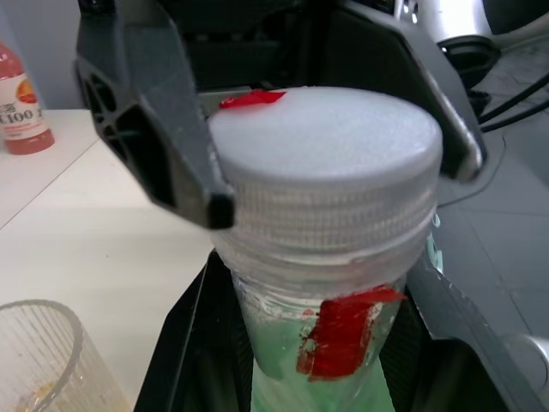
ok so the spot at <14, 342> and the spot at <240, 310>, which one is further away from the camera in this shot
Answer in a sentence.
My answer is the spot at <14, 342>.
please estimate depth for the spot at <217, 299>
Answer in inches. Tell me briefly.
Depth: 2.4 inches.
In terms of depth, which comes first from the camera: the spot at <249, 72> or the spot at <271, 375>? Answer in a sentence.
The spot at <271, 375> is nearer.
